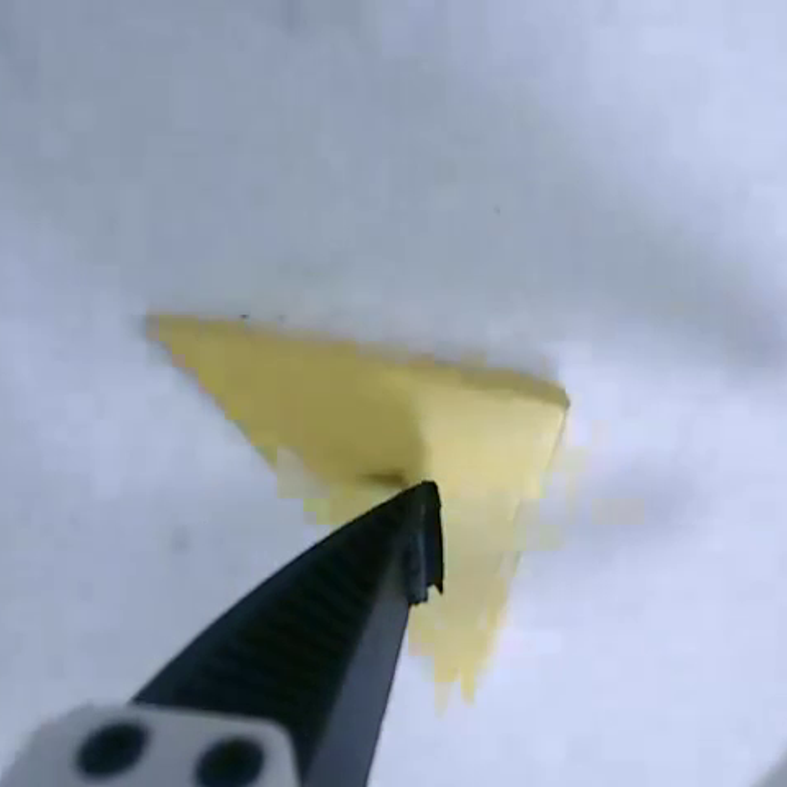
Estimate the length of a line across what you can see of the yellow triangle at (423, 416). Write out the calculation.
True span ~ 4.7 cm
Edge pixels: (306, 511), (488, 365)
Apparent span = sqrt((488 - 306)**2 + (511 - 365)**2) = 233 px
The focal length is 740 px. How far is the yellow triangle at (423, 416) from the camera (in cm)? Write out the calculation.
Depth = focal length * true span / apparent span = 740 * 4.7 / 233 = 14.9 cm
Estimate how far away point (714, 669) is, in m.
0.172
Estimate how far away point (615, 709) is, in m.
0.175
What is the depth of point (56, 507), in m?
0.142
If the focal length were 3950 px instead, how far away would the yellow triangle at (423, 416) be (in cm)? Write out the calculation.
Depth = focal length * true span / apparent span = 3950 * 4.7 / 233 = 79.7 cm
